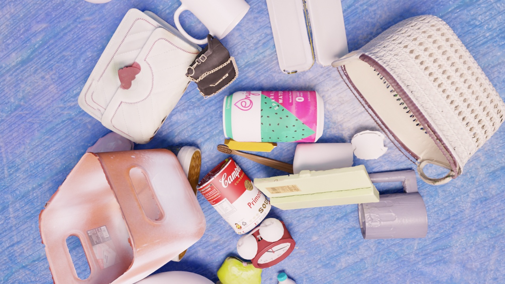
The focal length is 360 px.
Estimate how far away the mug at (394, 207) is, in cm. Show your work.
Endpoints: (393, 170), (392, 238)
True span ~ 12.5 cm
Apparent span = sqrt((393 - 392)**2 + (238 - 170)**2) = 68 px
Depth = focal length * true span / apparent span = 360 * 12.5 / 68 = 66.2 cm
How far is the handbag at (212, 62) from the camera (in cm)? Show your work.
Endpoints: (207, 38), (238, 74)
True span ~ 8.0 cm
Apparent span = sqrt((238 - 207)**2 + (74 - 38)**2) = 48 px
Depth = focal length * true span / apparent span = 360 * 8.0 / 48 = 60.0 cm
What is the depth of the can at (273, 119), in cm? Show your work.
Endpoints: (223, 114), (324, 114)
True span ~ 17.6 cm
Apparent span = 324 - 223 = 101 px
Depth = focal length * true span / apparent span = 360 * 17.6 / 101 = 62.7 cm
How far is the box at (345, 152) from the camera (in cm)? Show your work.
Endpoints: (292, 165), (386, 146)
True span ~ 16.8 cm
Apparent span = sqrt((386 - 292)**2 + (165 - 146)**2) = 96 px
Depth = focal length * true span / apparent span = 360 * 16.8 / 96 = 63.0 cm
